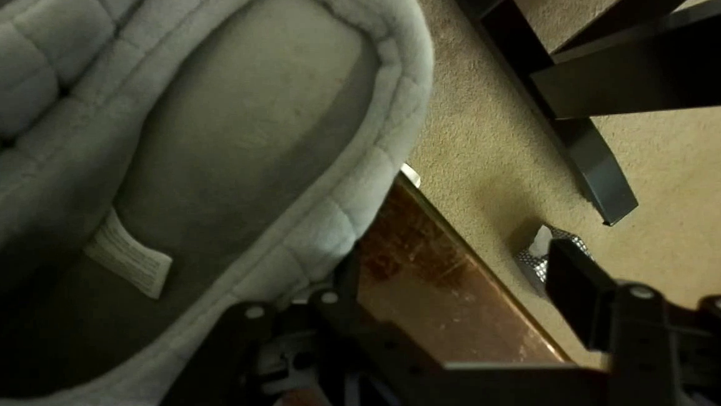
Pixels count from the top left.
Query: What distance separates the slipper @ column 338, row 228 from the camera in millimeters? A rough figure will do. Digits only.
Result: 121
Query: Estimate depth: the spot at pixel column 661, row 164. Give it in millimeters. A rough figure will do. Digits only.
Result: 986
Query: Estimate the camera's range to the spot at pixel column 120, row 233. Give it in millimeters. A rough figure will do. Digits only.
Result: 153
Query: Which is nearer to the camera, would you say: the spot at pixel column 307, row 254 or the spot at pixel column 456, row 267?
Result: spot at pixel column 307, row 254
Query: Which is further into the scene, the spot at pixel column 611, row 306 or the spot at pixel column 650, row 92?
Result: spot at pixel column 650, row 92
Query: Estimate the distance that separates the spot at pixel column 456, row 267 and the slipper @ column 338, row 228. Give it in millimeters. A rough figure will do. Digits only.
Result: 81
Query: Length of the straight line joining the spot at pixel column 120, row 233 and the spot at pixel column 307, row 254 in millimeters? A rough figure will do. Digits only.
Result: 72
